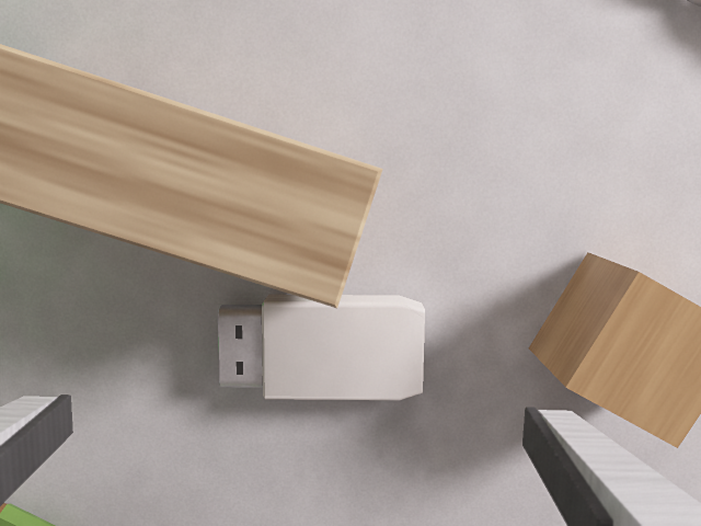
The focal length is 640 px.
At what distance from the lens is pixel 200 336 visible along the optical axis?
0.576 feet

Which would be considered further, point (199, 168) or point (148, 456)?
point (148, 456)

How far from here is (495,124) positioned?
6.56 inches

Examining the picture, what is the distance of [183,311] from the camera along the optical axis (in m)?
0.174

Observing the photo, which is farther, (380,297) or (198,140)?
(380,297)

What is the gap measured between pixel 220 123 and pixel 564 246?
0.097m

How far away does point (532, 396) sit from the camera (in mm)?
179

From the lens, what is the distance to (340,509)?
0.603 ft

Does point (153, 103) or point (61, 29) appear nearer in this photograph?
point (153, 103)

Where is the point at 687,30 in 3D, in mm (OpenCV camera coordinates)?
(86, -60, 163)

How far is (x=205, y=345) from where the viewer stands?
0.577 ft

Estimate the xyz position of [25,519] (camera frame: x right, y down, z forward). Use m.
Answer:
(-0.091, 0.072, 0.178)

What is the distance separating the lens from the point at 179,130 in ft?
0.421

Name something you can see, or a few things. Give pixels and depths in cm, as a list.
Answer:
- plug (323, 347): 16.5 cm
- cube (627, 347): 14.5 cm
- block (179, 179): 13.0 cm

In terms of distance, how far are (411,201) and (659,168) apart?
66 millimetres

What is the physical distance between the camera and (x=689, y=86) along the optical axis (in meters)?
0.165

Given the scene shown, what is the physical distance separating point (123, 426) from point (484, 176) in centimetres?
12.1

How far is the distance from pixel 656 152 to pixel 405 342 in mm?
83
